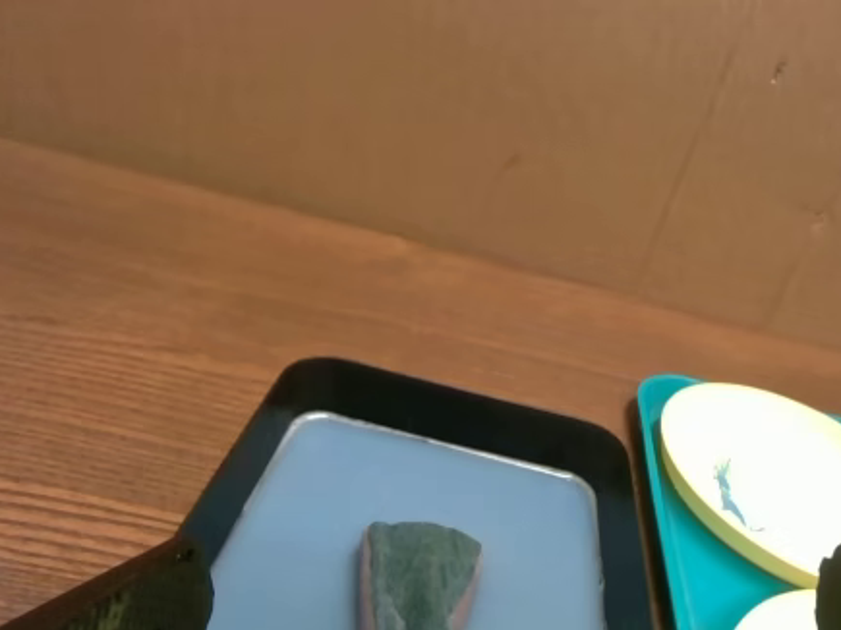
Query: Sweeping sideways from the photo's centre, which direction gets you to the edge without ever passing the turquoise tray seen at x=718, y=586, right or left?
Result: left
Query: Would the turquoise tray seen at x=718, y=586 have to move leftward in the picture to reach its centre?
Result: yes
